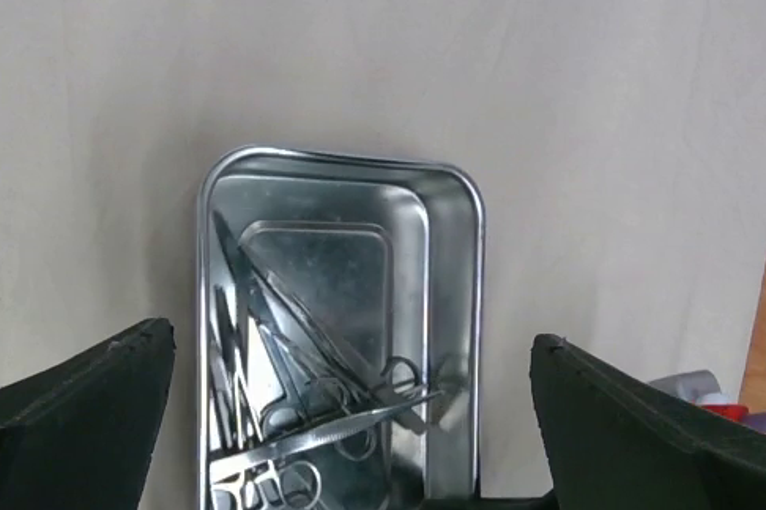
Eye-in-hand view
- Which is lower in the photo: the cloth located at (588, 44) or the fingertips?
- the fingertips
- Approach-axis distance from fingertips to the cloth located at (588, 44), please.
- 0.314 m
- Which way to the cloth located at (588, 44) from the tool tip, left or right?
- right
